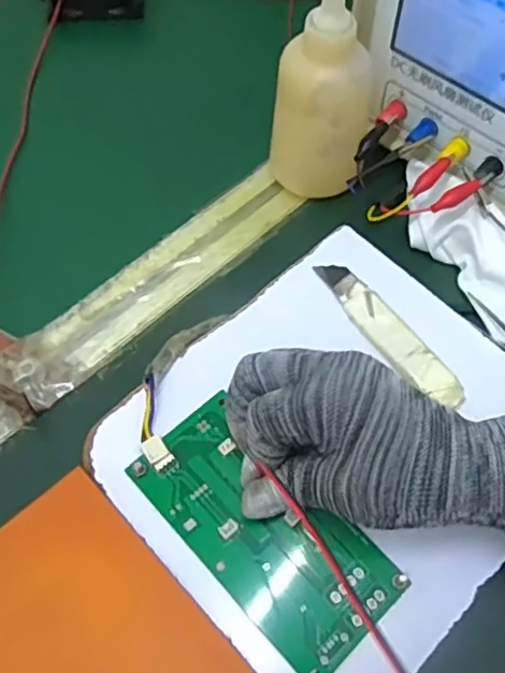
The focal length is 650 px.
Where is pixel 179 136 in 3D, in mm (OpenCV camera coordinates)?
(-61, -171, 557)

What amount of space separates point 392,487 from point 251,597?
8.8 cm

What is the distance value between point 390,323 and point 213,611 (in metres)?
0.18

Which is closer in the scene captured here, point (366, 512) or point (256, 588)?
point (366, 512)

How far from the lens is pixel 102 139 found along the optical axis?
543 millimetres

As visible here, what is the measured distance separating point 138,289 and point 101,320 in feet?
0.10

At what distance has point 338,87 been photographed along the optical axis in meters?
0.38

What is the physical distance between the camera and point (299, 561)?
308 millimetres

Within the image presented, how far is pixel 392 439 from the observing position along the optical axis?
0.879ft

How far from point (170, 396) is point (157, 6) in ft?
1.23

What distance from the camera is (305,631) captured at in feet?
0.96

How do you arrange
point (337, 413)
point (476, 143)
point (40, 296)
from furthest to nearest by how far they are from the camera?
1. point (40, 296)
2. point (476, 143)
3. point (337, 413)

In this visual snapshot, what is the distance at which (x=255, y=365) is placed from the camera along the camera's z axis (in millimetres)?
300

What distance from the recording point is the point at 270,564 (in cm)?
30.7

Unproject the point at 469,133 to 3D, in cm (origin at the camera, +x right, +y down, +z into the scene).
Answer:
(13.7, -12.8, 39.9)

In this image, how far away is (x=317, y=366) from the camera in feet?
0.94

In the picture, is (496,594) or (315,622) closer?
(315,622)

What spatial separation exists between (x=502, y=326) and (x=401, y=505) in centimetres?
16.3

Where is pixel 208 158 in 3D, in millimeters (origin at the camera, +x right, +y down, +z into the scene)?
(-37, -155, 563)

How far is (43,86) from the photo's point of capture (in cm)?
52.9

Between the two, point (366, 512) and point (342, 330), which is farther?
point (342, 330)

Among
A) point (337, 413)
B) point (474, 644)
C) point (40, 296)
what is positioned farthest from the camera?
point (40, 296)

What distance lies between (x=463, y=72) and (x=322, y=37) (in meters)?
0.09
